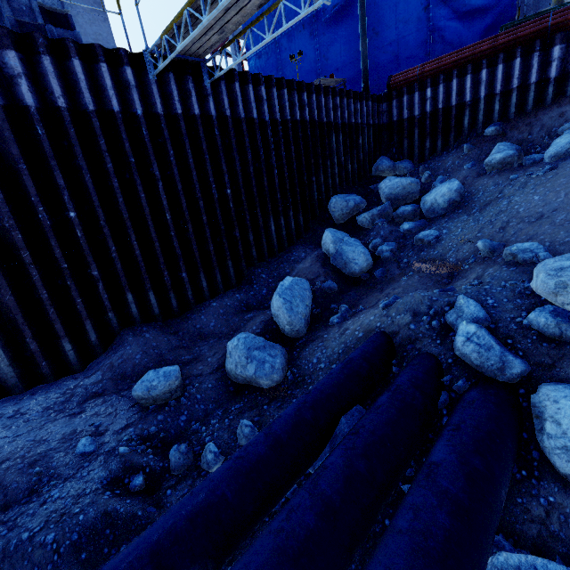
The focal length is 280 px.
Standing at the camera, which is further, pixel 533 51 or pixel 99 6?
pixel 99 6

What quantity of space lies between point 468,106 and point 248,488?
48.5 feet

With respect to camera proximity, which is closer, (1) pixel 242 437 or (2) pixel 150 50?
(1) pixel 242 437

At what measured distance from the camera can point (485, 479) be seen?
2.57 metres

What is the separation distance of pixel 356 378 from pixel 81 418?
5110 mm

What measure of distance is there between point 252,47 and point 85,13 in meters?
29.5

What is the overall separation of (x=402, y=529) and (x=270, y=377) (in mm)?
3327

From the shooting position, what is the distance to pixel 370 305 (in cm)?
711

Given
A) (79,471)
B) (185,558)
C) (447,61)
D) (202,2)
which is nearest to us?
(185,558)

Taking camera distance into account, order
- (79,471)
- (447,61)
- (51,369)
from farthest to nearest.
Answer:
(447,61), (51,369), (79,471)

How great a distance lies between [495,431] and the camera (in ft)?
9.75

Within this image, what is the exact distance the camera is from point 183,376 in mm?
6184

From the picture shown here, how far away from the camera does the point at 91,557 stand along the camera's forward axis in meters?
3.46

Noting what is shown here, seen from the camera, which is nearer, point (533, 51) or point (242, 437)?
point (242, 437)

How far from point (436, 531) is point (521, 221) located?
6.61m

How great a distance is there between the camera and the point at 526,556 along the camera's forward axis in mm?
2381

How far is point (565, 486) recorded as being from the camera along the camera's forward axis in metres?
2.81

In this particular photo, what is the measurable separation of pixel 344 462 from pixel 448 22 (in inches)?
867

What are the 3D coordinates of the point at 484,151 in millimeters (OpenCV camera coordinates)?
(7514, -5026, 10758)

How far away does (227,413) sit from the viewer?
5.41m

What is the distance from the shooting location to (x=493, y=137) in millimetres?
10836

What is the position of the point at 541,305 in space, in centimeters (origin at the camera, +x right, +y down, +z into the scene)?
(367, 29, 407)

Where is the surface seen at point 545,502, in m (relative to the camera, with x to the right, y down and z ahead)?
(2.58, 2.16, 2.82)
